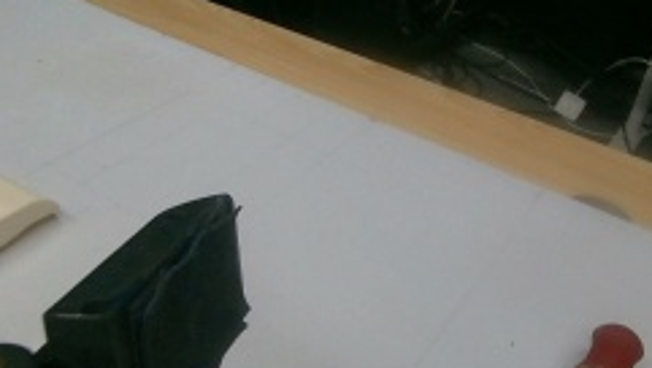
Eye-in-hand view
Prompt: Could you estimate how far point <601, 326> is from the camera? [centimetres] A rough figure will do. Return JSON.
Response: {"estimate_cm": 23}

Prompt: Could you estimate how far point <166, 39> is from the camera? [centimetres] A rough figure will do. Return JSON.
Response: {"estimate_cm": 48}

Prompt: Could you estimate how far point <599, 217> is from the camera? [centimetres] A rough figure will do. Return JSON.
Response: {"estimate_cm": 31}

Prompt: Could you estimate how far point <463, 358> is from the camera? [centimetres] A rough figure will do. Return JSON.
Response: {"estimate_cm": 24}

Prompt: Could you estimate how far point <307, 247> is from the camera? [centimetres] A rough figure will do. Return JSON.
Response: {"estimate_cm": 30}

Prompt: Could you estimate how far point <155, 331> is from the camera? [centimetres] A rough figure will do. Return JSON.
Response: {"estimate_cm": 7}

